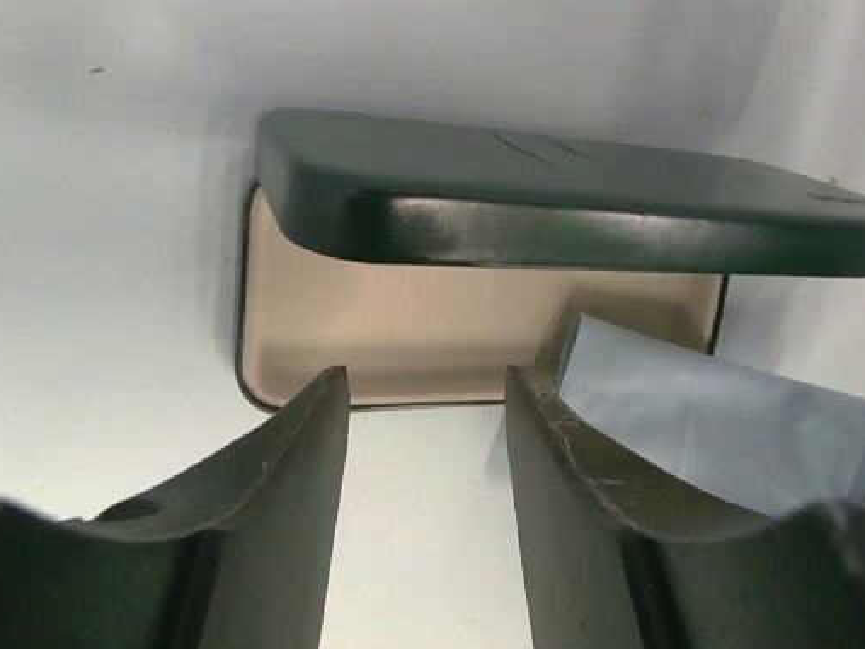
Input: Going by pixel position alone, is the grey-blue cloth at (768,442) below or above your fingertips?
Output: below
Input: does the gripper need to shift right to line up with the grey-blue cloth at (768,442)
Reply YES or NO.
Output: YES
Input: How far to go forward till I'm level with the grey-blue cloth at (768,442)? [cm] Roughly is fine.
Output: roughly 2 cm
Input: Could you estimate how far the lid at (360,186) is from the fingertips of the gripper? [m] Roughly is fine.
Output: roughly 0.06 m
